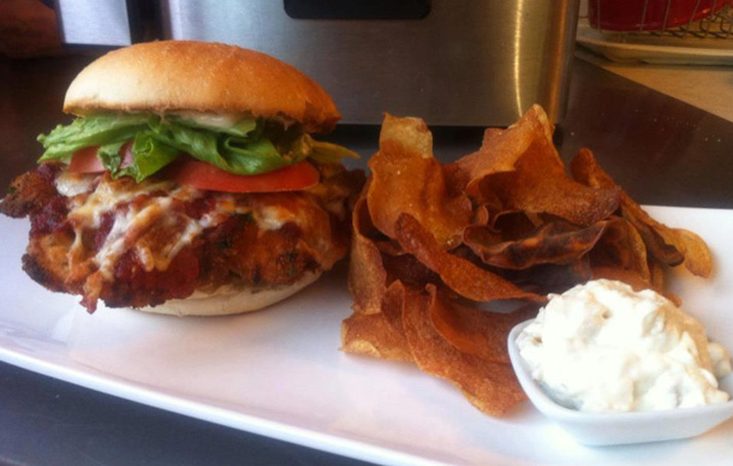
The tomato slice at (x=245, y=181) sits forty-two centimetres from the camera.
The range from the camera to the green lettuce leaf at (x=188, y=138) is forty-one centimetres.
From the viewpoint of this photo, the top bun at (x=198, y=84) is forty-one centimetres away.
From where the picture was taken, the bottom bun at (x=231, y=299) is about forty-three centimetres away.
The distance from the top bun at (x=198, y=84) to point (x=242, y=231) is six centimetres.
Point (x=242, y=231) appears at a camera distance of forty-two centimetres.
The depth of point (x=188, y=131) is forty-two centimetres.
